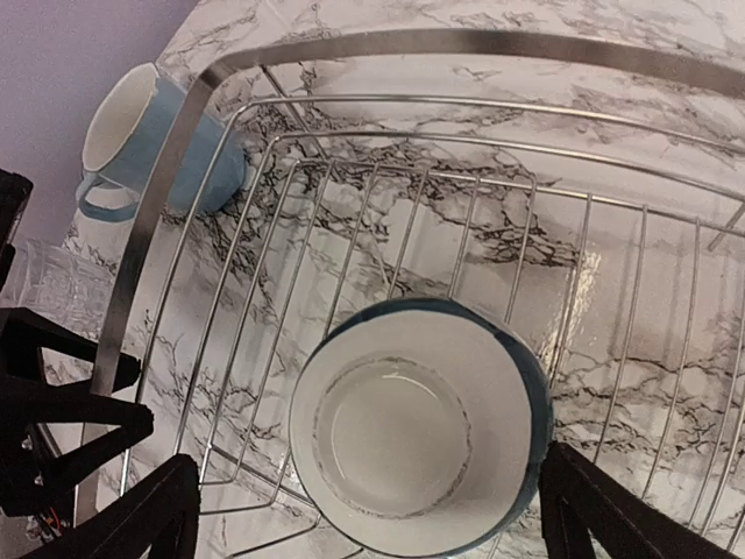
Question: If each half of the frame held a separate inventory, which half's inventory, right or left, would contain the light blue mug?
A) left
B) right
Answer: A) left

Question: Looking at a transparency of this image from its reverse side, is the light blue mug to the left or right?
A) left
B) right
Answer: B) right

